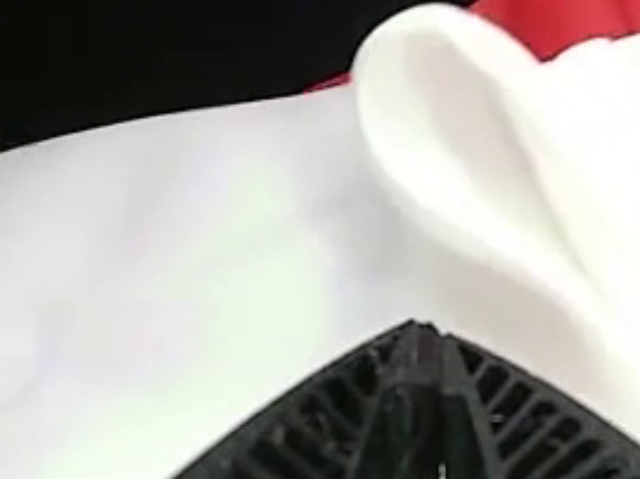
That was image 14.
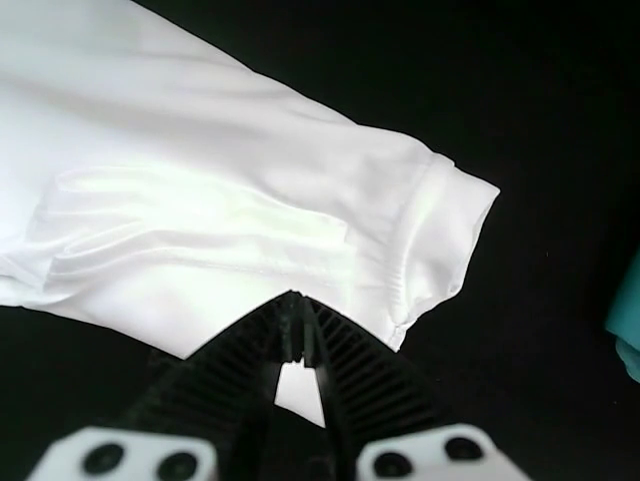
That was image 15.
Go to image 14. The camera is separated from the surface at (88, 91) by 11in.
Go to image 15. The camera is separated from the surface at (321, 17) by 7in.
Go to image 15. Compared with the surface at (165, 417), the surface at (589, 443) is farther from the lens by 5in.
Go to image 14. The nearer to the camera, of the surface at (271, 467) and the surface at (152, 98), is the surface at (271, 467).
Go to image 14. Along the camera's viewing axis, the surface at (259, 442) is 4in out.
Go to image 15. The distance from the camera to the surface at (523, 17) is 7in.
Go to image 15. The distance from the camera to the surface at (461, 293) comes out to 8in.
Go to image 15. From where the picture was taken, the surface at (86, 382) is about 9in away.
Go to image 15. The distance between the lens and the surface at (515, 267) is 8in.
